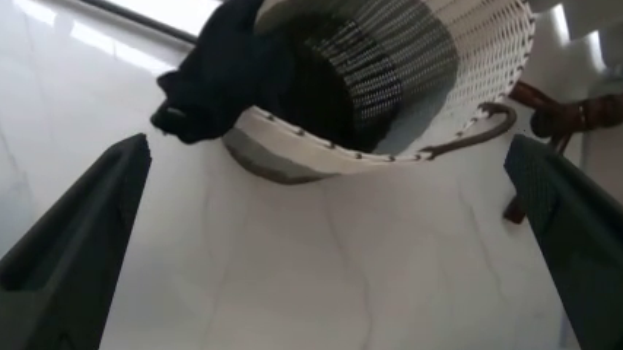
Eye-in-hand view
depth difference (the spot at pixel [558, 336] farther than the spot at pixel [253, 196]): 34.6 cm.
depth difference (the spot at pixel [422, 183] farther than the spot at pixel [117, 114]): 34.7 cm.
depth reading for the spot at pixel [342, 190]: 115.5 cm.
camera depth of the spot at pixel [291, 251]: 107.0 cm.
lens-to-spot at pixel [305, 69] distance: 108.1 cm.
